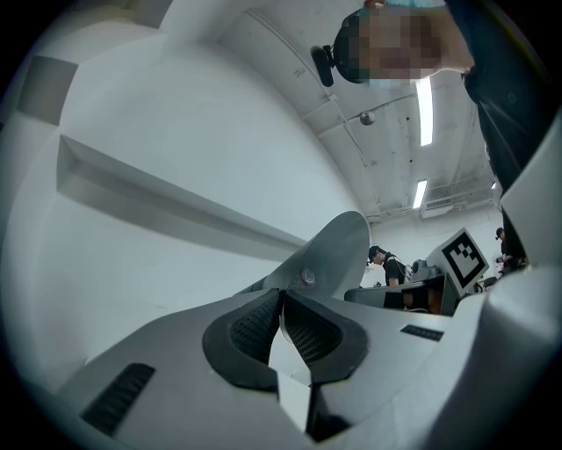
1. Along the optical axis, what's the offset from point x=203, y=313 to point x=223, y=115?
Roughly 19.9 inches.
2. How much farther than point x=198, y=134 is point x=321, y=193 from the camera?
Point x=321, y=193 is farther by 34.1 inches.
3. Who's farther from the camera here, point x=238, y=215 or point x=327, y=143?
That would be point x=327, y=143.
